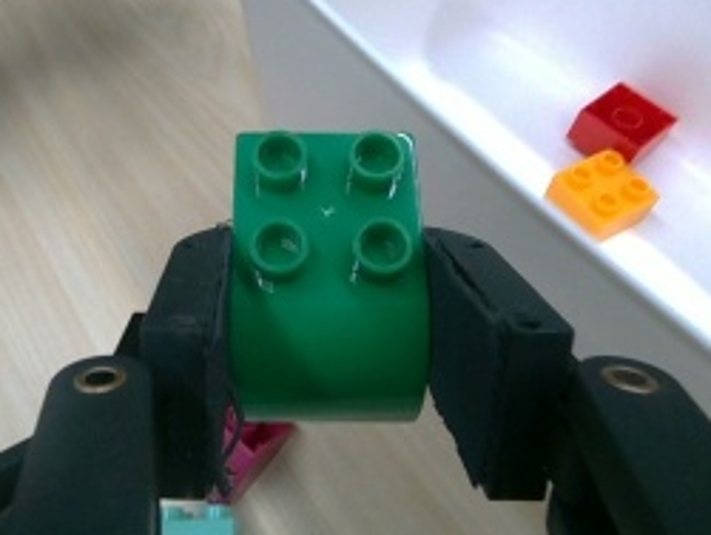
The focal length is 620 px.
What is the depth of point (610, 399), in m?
0.064
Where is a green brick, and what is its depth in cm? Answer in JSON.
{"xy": [328, 277], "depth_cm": 9.6}
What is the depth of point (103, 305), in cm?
28.7
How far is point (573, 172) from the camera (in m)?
0.267
